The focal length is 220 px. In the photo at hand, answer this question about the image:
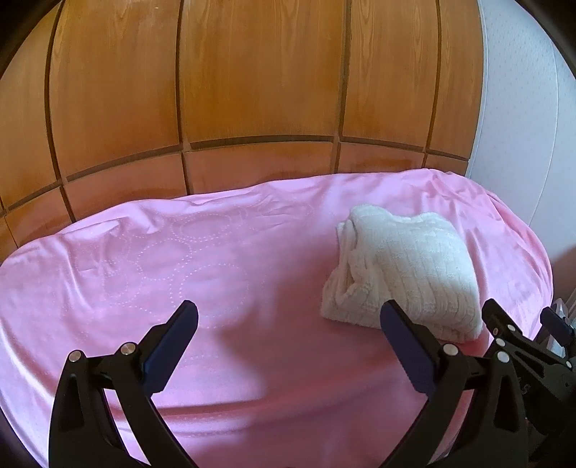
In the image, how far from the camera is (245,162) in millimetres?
478

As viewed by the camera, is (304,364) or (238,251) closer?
(304,364)

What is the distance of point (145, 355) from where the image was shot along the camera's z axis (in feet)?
0.195

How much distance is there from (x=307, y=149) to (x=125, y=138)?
42.9cm

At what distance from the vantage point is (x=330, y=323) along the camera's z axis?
23.5cm

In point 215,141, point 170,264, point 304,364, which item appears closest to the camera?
point 304,364

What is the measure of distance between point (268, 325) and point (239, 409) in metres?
0.101

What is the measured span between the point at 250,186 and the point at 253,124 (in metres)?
0.153

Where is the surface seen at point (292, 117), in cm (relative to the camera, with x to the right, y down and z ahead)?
(0.9, -27.2, 44.2)

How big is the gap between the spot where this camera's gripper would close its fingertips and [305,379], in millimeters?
111

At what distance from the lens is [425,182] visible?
1.958 feet

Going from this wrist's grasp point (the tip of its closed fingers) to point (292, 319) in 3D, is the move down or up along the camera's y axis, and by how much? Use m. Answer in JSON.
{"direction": "down", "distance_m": 0.055}

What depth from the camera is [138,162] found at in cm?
39.4

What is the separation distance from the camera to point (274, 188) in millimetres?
477

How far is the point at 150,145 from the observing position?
382 mm

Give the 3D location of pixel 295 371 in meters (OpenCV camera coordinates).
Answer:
(0.007, 0.128, 0.188)

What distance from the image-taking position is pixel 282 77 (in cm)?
37.9

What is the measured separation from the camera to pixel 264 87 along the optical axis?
383 mm

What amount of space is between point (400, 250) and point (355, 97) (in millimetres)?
412

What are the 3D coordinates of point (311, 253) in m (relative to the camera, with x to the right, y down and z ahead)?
(0.036, 0.021, 0.333)

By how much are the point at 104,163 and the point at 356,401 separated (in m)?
0.614

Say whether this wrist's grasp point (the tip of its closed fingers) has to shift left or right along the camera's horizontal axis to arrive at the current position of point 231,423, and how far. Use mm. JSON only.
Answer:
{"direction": "left", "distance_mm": 51}

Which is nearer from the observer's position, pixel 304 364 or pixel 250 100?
pixel 304 364

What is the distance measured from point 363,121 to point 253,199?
1.143 feet

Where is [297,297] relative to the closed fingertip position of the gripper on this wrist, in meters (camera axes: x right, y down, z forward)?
(0.011, 0.035, 0.134)

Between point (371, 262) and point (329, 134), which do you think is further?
point (329, 134)

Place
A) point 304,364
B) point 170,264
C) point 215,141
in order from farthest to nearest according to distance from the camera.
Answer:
point 215,141 → point 170,264 → point 304,364
